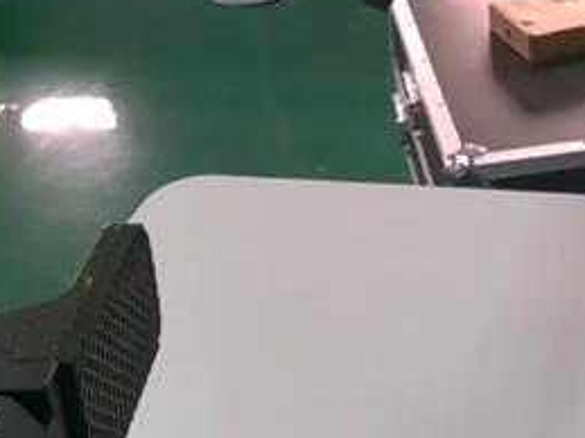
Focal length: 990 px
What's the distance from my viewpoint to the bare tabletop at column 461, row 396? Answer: The bare tabletop at column 461, row 396 is at a depth of 64.3cm.
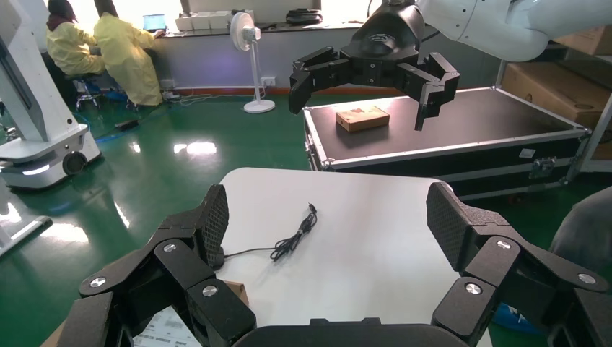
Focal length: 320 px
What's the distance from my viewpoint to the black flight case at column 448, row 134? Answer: The black flight case at column 448, row 134 is at a depth of 150.9cm.
